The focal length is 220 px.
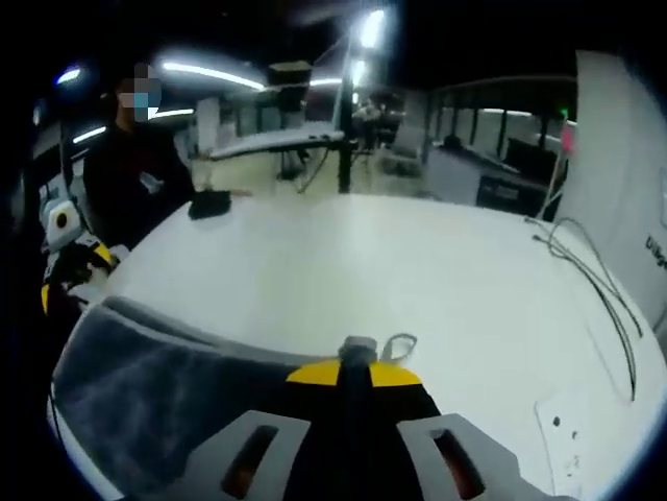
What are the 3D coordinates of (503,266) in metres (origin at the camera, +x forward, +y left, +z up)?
(0.284, -0.245, -0.012)

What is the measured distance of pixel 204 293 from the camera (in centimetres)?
21.1

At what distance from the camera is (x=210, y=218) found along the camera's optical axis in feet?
1.202

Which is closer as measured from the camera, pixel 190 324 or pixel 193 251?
pixel 190 324

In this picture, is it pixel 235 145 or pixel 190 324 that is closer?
pixel 190 324

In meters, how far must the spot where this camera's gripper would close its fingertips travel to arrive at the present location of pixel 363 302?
0.093

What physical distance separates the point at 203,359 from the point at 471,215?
1.738 feet

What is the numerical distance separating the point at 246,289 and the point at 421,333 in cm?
18.6

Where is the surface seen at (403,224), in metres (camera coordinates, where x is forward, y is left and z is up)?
(0.371, -0.098, 0.059)

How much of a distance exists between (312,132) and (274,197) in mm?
165

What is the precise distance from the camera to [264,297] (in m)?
0.216

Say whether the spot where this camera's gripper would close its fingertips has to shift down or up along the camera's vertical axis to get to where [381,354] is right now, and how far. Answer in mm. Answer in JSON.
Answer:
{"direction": "down", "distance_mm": 24}

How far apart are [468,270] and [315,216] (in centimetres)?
26.4

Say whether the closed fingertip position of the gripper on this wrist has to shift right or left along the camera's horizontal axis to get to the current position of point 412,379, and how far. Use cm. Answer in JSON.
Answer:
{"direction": "right", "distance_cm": 1.8}

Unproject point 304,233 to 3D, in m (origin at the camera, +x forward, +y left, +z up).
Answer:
(0.328, 0.064, 0.039)

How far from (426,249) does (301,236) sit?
18.5cm

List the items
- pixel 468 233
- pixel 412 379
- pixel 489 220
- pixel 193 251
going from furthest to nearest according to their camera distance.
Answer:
pixel 489 220 → pixel 468 233 → pixel 193 251 → pixel 412 379

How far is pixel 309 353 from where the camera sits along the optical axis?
0.553 ft

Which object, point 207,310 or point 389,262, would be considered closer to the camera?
point 207,310

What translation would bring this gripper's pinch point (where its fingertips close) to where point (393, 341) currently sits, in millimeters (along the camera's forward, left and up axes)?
(54, -29, -17)

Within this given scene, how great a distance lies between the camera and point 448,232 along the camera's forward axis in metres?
0.360

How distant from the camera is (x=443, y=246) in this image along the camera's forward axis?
320 mm

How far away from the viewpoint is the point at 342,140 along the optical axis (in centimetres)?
40.7

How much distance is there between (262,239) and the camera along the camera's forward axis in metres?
0.311

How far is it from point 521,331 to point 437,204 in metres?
0.365

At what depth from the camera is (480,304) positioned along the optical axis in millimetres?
220

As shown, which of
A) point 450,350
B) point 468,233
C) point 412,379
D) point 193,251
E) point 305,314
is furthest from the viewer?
point 468,233
